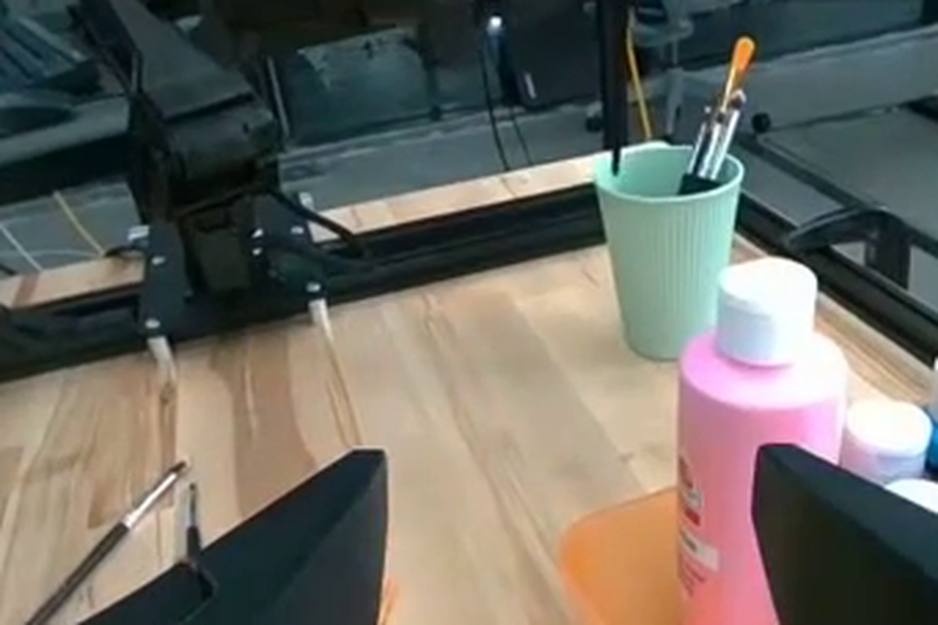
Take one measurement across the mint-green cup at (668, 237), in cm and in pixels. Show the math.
True span ≈ 12.4 cm
Opposite edges: (668, 147), (668, 359)
Span in pixels = 359 - 147 = 212 px
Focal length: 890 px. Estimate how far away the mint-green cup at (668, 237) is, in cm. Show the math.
Distance = focal length × true span / span in pixels = 890 × 12.4 / 212 = 52.1 cm
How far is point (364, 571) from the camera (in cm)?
9.1
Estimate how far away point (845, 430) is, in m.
0.297
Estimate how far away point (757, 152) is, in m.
3.070
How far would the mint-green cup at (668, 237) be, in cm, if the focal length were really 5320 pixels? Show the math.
Distance = focal length × true span / span in pixels = 5320 × 12.4 / 212 = 311.2 cm
